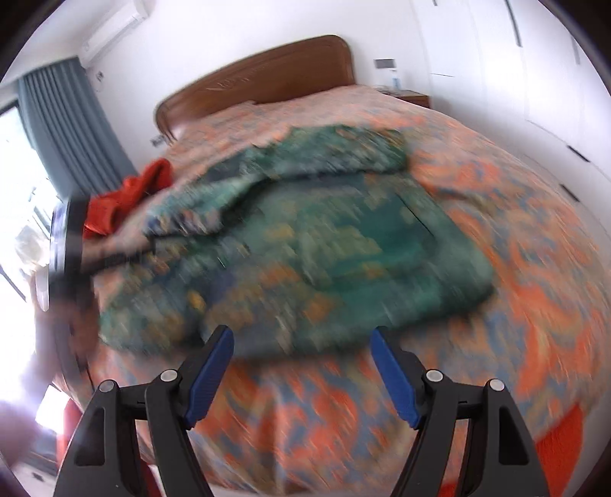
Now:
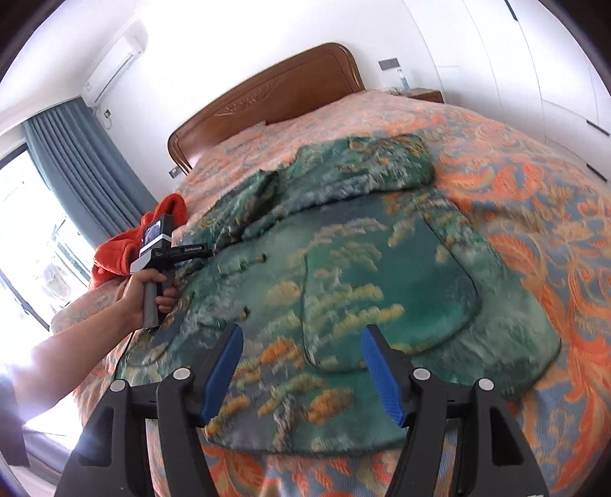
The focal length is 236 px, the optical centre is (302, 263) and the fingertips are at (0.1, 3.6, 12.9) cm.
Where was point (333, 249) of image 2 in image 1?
[322, 206]
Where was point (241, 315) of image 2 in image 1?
[239, 254]
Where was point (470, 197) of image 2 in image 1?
[435, 182]
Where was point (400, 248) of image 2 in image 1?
[378, 210]
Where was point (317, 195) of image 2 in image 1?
[309, 169]
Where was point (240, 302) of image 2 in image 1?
[236, 245]
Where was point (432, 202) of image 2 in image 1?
[405, 183]
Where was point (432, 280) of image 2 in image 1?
[402, 231]
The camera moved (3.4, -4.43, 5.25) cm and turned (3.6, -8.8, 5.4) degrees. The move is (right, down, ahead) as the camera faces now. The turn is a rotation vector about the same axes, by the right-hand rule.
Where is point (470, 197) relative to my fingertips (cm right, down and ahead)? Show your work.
Match in image 1: (435, 182)
Lens distortion: too large to triangulate
Estimated depth ≈ 23.4 cm
Right of the camera ≈ 21.2 cm
Down from the camera ≈ -8.4 cm
From the fingertips = (right, down, depth) − fingertips = (21.2, -8.4, 23.4) − (0.1, 3.6, 12.9) = (21.1, -12.0, 10.5) cm
Is that point where the fingertips would close? no
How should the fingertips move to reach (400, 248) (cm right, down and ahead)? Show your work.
Match in image 1: (378, 210)
Lens distortion: too large to triangulate
Estimated depth ≈ 20.3 cm
Right of the camera ≈ 9.0 cm
Down from the camera ≈ -1.4 cm
From the fingertips = (right, down, depth) − fingertips = (9.0, -1.4, 20.3) − (0.1, 3.6, 12.9) = (8.9, -5.0, 7.4) cm
Is that point where the fingertips would close? no
